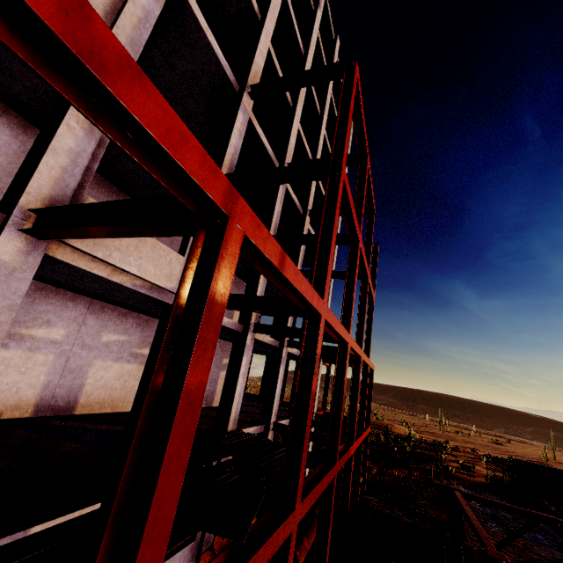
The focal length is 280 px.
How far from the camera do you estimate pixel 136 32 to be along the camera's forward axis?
609cm

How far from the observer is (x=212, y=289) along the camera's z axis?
263 centimetres

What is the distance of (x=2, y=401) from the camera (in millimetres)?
7523

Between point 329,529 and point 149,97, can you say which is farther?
point 329,529

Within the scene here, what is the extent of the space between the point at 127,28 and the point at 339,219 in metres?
21.5

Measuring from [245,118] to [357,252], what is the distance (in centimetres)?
647

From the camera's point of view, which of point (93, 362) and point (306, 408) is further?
point (93, 362)

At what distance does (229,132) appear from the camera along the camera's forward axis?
9594 millimetres

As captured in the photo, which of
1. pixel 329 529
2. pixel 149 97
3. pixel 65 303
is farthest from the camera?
pixel 65 303

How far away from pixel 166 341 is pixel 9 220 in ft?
12.4

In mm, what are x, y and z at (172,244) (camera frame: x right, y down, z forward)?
(-4942, -1701, 12805)

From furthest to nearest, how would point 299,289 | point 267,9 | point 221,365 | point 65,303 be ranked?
point 221,365
point 267,9
point 65,303
point 299,289

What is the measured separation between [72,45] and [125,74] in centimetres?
31

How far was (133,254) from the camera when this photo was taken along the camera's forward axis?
643cm

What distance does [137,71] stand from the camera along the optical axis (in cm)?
182

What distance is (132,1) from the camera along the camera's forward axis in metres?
5.96

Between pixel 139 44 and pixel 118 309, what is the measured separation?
26.7ft

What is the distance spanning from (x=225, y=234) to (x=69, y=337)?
29.7 feet

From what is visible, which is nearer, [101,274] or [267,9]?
[101,274]

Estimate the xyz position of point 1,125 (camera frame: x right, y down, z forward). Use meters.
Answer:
(-7.22, -4.03, 7.26)

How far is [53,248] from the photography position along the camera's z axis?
5090 millimetres

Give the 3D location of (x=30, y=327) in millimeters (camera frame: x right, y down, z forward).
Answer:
(-7151, 1315, 8016)

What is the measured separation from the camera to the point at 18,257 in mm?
4391
